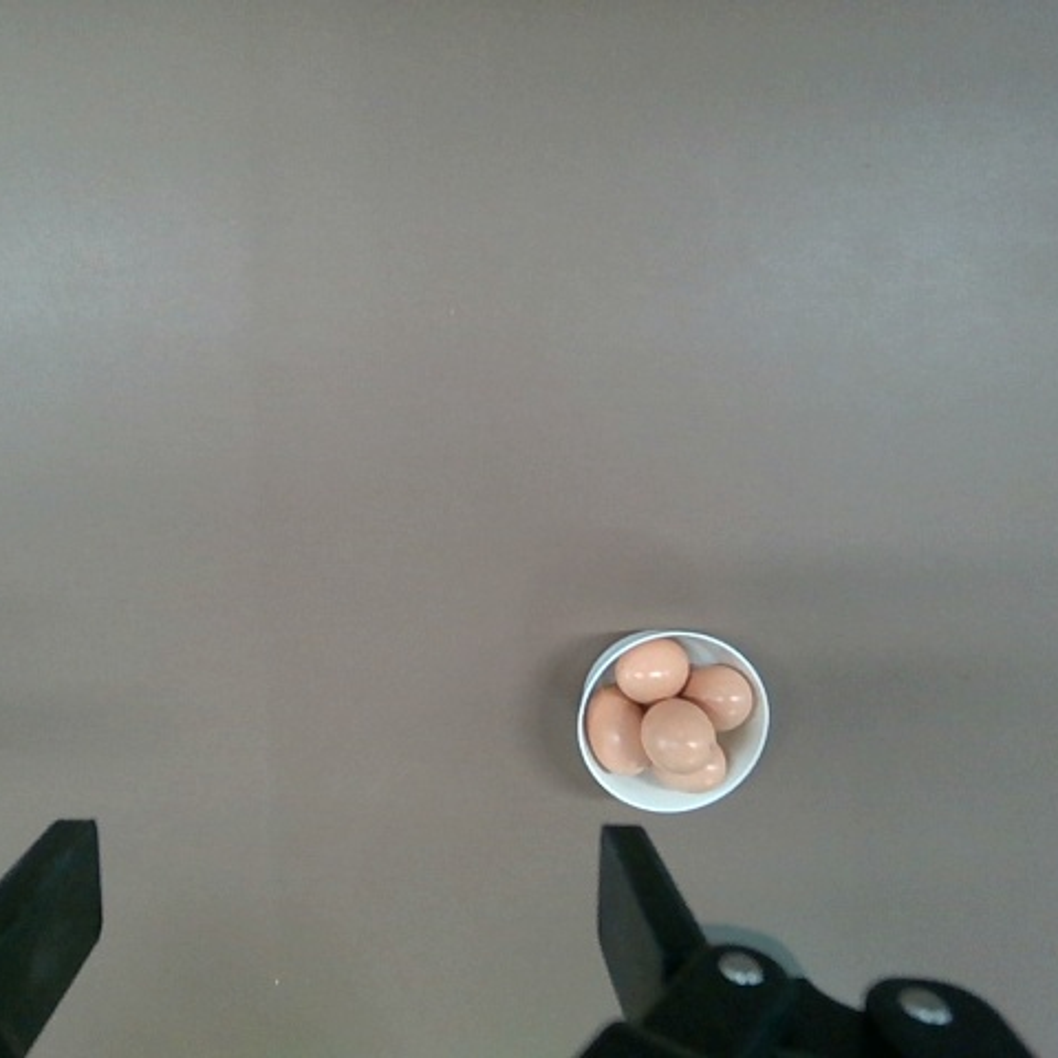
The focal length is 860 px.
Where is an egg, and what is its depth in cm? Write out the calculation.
Position in the image: (651, 673)
Endpoints: (620, 688), (687, 655)
Size in the image = √((687 - 620)² + (688 - 655)²) = 75 px
Actual size ≈ 4.6 cm
Depth = focal length × actual size / size in the image = 860 × 4.6 / 75 = 52.7 cm
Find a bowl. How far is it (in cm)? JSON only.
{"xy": [743, 743], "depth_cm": 53.0}
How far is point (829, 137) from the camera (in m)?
0.511
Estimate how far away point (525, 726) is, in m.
0.574
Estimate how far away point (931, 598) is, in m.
0.556
